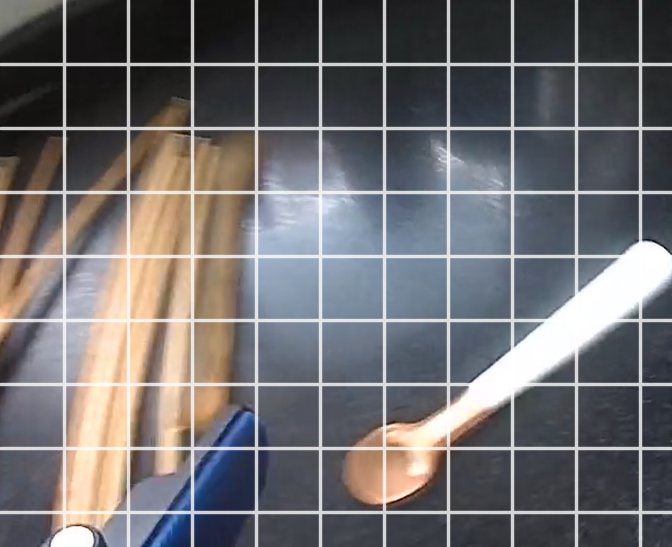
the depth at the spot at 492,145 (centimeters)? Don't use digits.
twenty-seven centimetres
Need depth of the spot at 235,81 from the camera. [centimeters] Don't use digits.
thirty-two centimetres
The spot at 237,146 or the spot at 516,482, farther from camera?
the spot at 237,146
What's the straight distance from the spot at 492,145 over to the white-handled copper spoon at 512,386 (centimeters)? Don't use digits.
eleven centimetres
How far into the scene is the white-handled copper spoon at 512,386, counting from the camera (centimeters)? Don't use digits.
twenty-two centimetres
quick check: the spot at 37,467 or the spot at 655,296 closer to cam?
the spot at 655,296
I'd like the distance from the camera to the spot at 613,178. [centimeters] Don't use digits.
twenty-five centimetres
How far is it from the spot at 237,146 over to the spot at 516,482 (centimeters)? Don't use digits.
nineteen centimetres
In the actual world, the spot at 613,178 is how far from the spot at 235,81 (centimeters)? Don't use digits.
twenty centimetres
